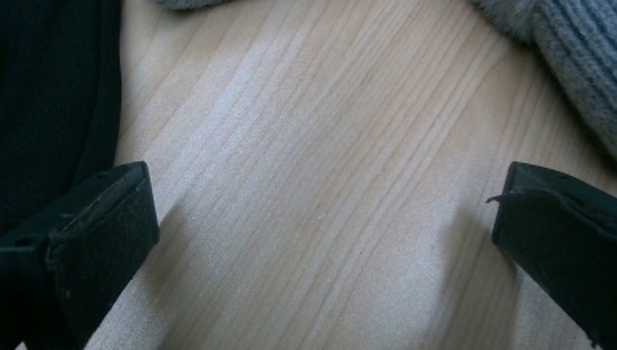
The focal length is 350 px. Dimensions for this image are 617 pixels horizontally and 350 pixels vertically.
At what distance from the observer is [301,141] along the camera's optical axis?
108 mm

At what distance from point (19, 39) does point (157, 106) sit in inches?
1.87

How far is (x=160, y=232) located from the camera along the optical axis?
0.314 ft

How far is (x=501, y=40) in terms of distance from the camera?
0.412 feet

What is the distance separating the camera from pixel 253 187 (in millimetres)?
101

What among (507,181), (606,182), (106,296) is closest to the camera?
(106,296)

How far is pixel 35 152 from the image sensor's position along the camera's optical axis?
0.320 ft

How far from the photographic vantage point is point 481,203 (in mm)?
101

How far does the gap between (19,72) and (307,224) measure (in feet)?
0.327

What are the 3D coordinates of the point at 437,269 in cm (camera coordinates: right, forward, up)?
(3.5, 9.4, -2.5)

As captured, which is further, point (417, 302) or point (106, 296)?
point (417, 302)

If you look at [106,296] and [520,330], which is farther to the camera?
[520,330]

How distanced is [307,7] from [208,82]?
0.156 ft

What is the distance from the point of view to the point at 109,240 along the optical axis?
6.5cm

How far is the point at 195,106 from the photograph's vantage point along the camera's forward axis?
0.366ft

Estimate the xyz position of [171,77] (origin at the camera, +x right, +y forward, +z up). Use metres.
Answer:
(-0.046, 0.116, 0.033)

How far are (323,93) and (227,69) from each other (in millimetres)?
34

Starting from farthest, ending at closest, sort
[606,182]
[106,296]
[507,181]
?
[606,182], [507,181], [106,296]

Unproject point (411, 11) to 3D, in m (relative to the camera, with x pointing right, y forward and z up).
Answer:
(0.038, 0.130, 0.060)

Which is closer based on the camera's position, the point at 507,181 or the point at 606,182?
the point at 507,181

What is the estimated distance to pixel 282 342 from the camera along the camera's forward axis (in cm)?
8.6

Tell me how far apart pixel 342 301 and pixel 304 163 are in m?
0.040

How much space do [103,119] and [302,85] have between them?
0.206 feet
